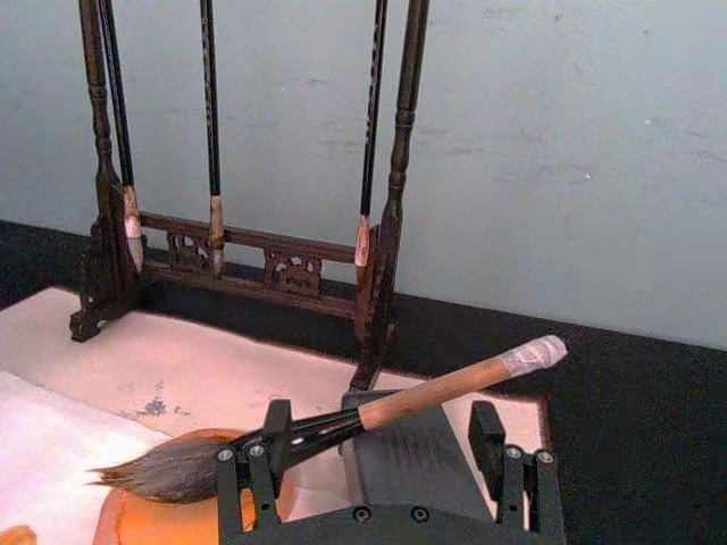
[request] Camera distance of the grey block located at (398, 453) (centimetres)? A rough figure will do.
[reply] Roughly 23cm from the viewpoint.
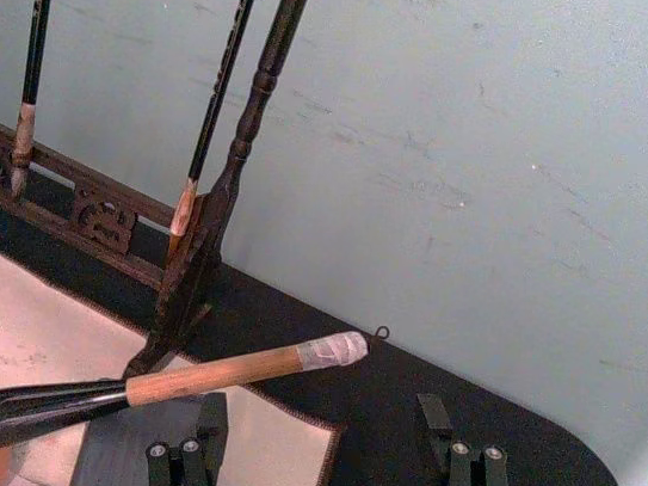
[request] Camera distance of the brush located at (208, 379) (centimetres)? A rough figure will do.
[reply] Roughly 22cm from the viewpoint.
